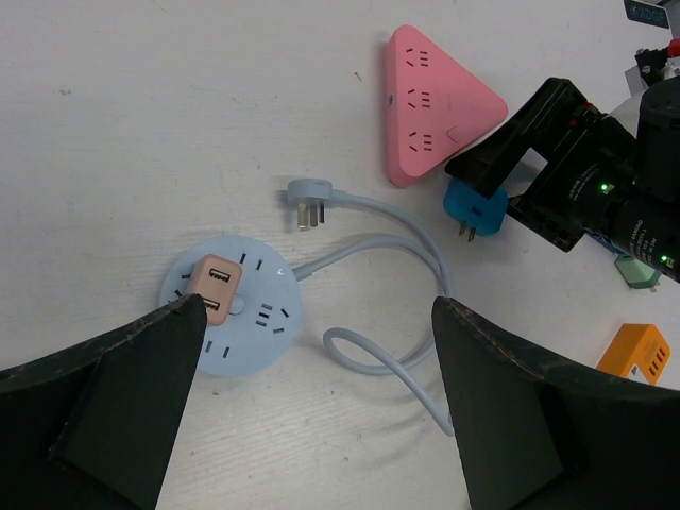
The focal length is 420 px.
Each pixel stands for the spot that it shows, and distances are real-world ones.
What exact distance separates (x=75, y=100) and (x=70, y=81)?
0.048ft

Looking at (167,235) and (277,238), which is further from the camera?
(277,238)

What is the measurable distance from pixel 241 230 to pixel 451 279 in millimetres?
203

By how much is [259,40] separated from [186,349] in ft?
1.047

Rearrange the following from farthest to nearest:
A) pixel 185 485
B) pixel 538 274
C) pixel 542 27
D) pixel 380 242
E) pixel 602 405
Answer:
pixel 542 27
pixel 538 274
pixel 380 242
pixel 185 485
pixel 602 405

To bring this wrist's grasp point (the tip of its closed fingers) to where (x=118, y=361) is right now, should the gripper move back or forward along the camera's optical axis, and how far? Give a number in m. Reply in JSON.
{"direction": "back", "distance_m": 0.057}

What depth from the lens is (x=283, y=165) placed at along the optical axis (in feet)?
1.168

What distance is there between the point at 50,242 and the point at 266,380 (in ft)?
0.594

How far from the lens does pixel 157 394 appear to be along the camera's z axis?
11.3 cm

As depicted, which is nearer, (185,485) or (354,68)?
(185,485)

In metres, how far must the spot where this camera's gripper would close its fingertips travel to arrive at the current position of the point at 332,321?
0.208

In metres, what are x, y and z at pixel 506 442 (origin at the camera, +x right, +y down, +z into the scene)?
(0.036, 0.038, 0.086)

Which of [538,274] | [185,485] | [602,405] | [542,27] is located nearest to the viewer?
[602,405]

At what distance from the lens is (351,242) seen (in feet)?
1.222

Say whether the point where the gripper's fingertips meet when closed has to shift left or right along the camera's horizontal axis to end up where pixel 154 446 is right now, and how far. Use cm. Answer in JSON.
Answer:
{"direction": "left", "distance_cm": 4.2}

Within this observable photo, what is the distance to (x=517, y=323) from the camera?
43.8 centimetres

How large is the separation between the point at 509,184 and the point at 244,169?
11.29 inches

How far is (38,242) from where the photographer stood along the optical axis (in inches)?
10.92

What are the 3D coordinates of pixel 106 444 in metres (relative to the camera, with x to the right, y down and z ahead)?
(-0.048, 0.040, 0.088)

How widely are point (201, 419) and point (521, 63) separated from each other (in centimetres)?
51.6

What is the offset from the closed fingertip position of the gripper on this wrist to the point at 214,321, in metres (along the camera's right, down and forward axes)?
(-0.064, 0.020, 0.095)

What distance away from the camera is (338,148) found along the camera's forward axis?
0.380m

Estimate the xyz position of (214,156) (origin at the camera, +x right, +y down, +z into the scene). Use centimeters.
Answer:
(-9.4, -8.2, 33.3)

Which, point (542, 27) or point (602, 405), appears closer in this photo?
point (602, 405)

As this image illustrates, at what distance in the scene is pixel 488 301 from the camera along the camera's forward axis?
426 millimetres

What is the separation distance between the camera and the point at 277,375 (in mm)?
330

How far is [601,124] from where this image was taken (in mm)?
309
